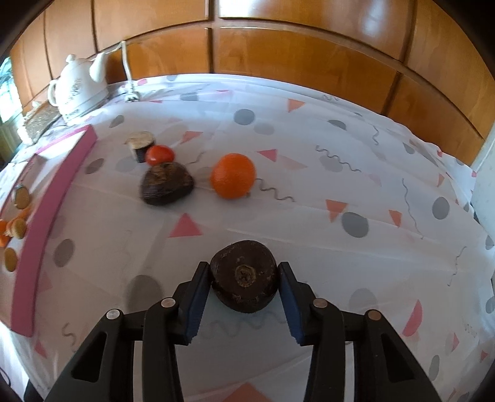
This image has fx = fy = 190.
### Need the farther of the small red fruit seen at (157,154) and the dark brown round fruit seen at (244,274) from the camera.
That's the small red fruit.

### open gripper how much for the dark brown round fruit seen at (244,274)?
It's about 4.0 centimetres across.

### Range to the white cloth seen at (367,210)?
Approximately 16.7 centimetres.

